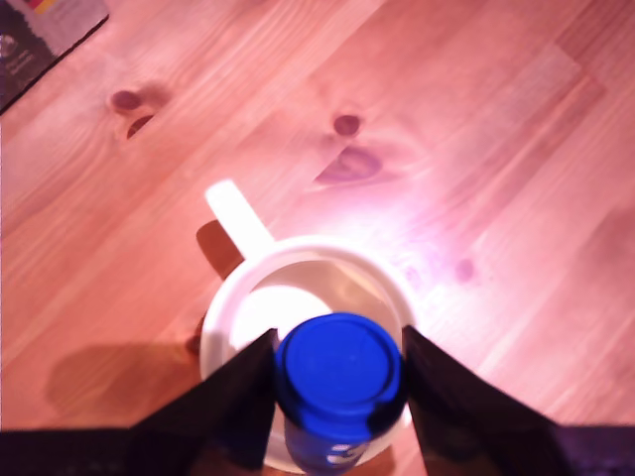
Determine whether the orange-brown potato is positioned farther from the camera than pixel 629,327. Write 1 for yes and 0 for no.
I can't spot any orange-brown potato.

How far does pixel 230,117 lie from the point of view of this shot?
About 26.8 cm.

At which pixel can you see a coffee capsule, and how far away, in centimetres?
337,382, 9.8 cm

